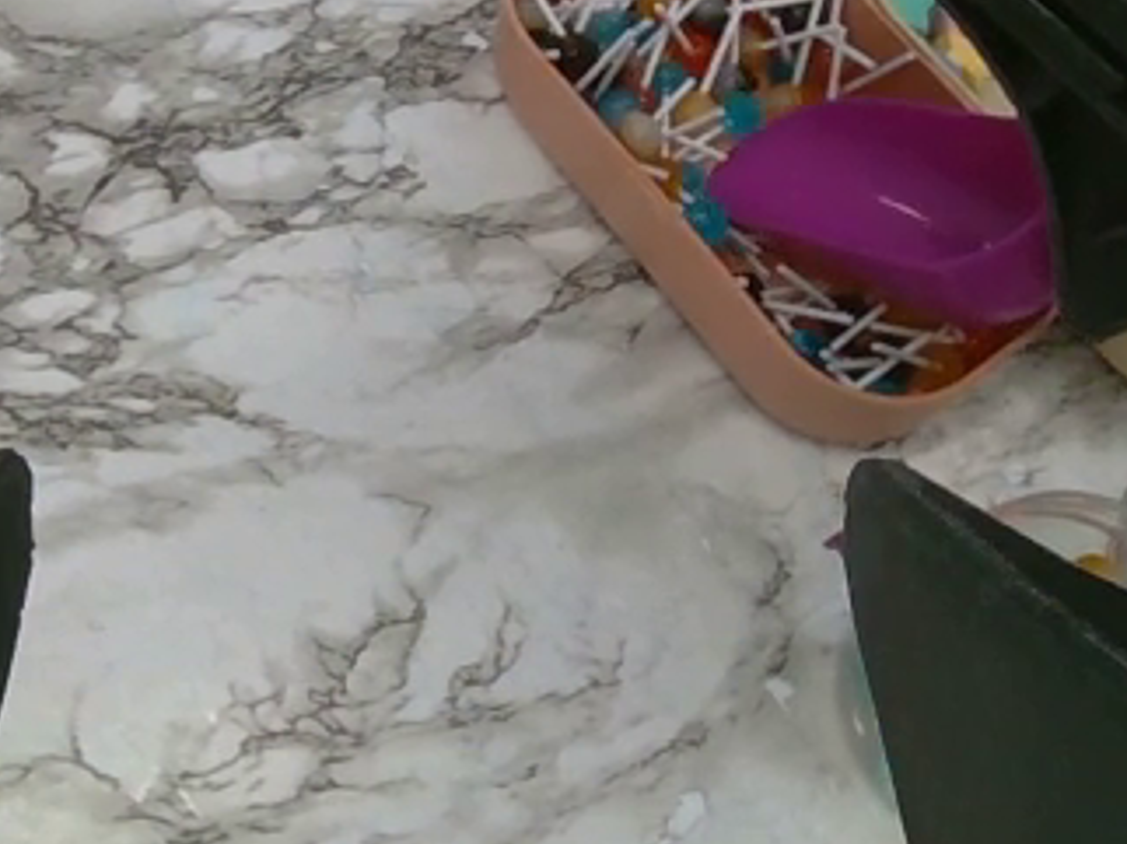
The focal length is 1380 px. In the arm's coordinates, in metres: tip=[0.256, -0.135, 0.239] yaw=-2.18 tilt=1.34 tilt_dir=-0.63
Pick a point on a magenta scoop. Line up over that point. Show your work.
Magenta scoop: pixel (918, 197)
Spot straight below the gripper: (377, 790)
Gap right in the image: about 0.143 m
Gap up in the image: about 0.153 m
Image right, in the arm's axes = (cos(yaw), sin(yaw)) = (cos(-2.18), sin(-2.18)) = (-0.572, -0.820)
Image up, in the arm's axes = (-sin(yaw), cos(yaw)) = (0.820, -0.572)
Move = gap right * image right + gap up * image up = 0.143 * (-0.572, -0.820) + 0.153 * (0.820, -0.572) = (0.044, -0.205) m
Target = tip + move = (0.256, -0.135) + (0.044, -0.205) = (0.300, -0.340) m
Length of the move = sqrt(0.044^2 + (-0.205)^2) = 0.210 m
Already lined up (within 0.02 m)? 0.210 >= 0.02, so no
